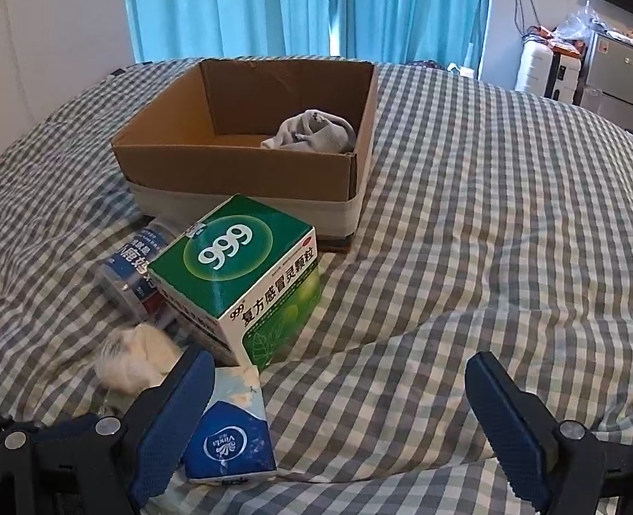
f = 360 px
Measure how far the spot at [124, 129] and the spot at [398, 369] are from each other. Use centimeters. 31
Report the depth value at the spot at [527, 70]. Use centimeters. 141
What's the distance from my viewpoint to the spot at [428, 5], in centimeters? 176
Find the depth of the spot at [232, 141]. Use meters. 0.45
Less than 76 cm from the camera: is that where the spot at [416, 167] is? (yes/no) Yes.
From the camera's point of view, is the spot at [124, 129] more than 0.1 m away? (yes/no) Yes.
